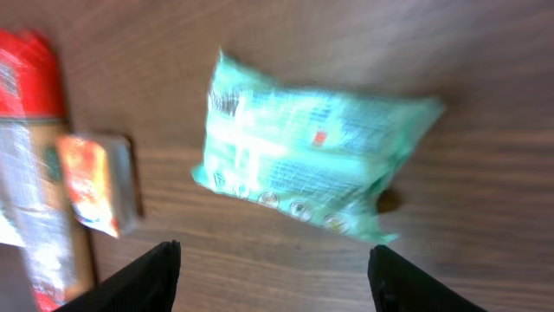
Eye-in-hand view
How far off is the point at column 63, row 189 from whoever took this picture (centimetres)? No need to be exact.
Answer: 25 centimetres or so.
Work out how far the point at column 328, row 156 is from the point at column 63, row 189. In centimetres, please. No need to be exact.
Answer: The distance is about 24 centimetres.
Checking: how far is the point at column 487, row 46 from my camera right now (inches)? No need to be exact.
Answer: Looks like 5 inches.
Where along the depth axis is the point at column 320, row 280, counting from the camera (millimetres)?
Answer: 189 millimetres from the camera.
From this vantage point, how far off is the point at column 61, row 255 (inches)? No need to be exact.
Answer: I'd say 10 inches.
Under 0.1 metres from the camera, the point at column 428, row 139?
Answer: no
